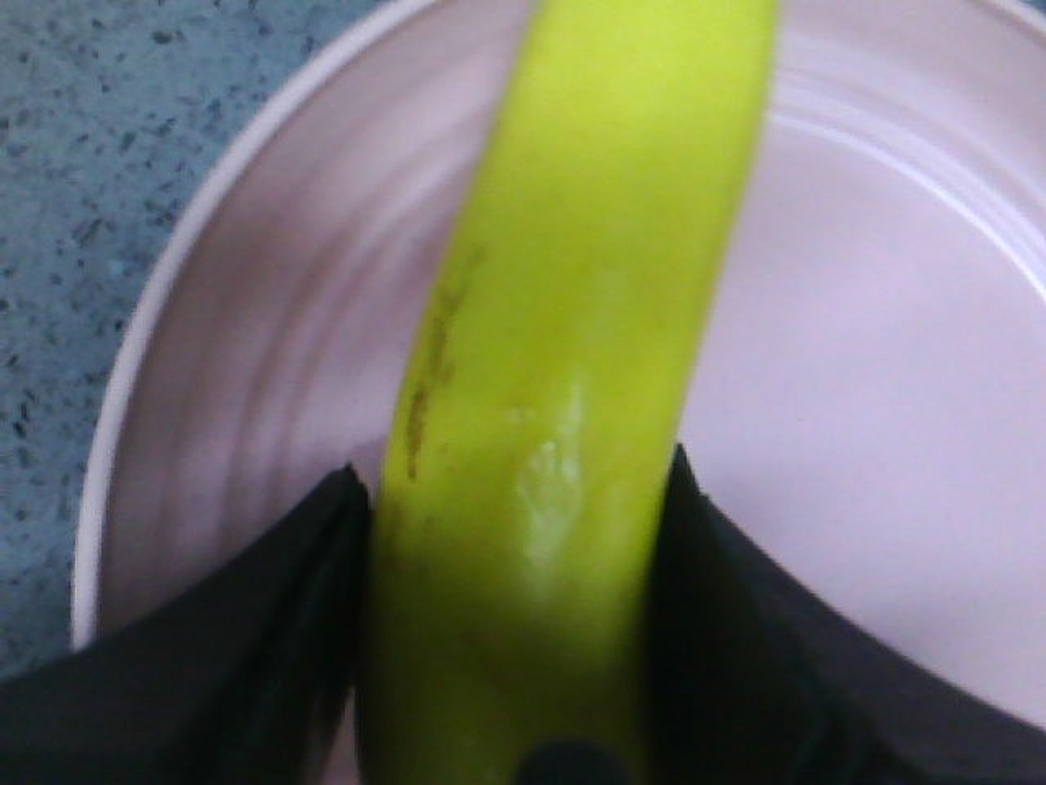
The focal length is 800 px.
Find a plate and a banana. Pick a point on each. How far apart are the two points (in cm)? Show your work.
Plate: at (867, 417), depth ≈ 14.6 cm
Banana: at (543, 393), depth ≈ 10.4 cm
Gap across the image ≈ 6.0 cm
Depth gap = 14.6 − 10.4 = 4.2 cm
Distance = √(gap across the image² + depth gap²) = √(6.0² + 4.2²) = 7.3 cm
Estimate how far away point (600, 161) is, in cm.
11.3
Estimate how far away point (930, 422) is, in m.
0.147
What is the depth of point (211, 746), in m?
0.066
